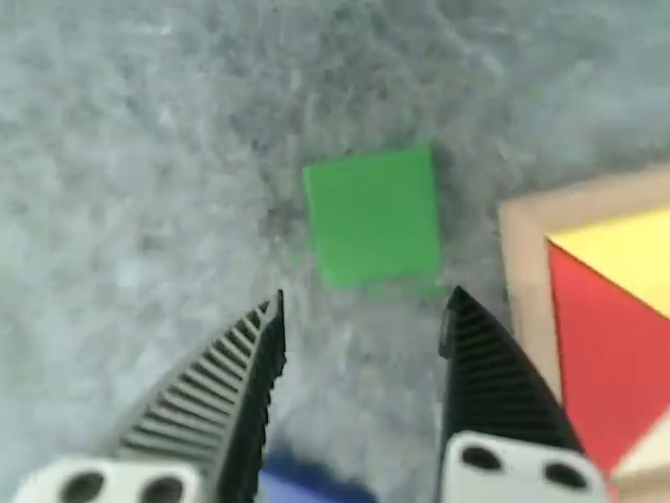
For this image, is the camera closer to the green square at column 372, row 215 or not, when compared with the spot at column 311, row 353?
yes
